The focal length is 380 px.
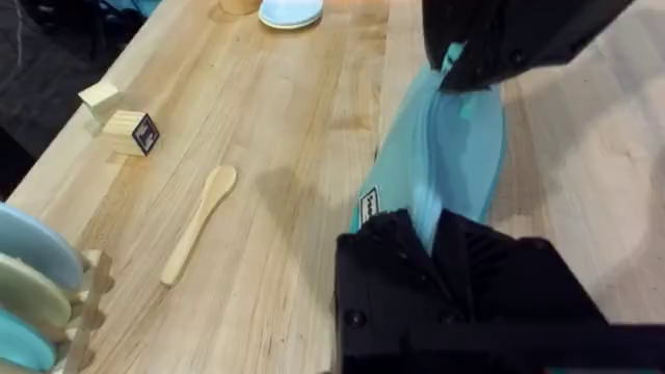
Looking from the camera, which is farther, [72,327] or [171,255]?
[171,255]

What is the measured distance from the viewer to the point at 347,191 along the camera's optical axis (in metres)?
0.313

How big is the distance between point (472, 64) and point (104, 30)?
8.121ft

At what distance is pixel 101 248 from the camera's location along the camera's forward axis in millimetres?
294

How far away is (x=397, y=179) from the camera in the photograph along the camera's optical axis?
19.8 centimetres

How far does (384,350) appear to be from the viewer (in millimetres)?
117

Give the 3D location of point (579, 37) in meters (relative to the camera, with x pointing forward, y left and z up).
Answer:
(0.147, -0.097, 0.059)

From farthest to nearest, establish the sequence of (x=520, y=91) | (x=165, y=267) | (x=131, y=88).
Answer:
1. (x=131, y=88)
2. (x=520, y=91)
3. (x=165, y=267)

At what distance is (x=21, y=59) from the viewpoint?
2050mm

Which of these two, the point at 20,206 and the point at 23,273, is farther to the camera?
the point at 20,206

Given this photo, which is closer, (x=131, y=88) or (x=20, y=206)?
(x=20, y=206)

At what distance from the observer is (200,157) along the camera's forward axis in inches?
13.60

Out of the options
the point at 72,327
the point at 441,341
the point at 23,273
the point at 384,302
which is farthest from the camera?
the point at 72,327

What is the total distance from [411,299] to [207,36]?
441mm

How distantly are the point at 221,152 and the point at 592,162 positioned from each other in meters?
0.320

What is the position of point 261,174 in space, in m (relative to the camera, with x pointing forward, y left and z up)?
(0.330, 0.059, 0.015)

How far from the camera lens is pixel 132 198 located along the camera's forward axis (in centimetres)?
32.2

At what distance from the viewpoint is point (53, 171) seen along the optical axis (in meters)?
0.346

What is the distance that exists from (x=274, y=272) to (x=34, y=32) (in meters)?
2.745

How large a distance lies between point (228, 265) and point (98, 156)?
18.3 cm

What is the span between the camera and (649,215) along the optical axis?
0.283 m

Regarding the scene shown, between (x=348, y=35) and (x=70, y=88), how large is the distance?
1.964 metres

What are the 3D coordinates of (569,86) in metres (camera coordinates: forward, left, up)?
(0.372, -0.237, 0.102)
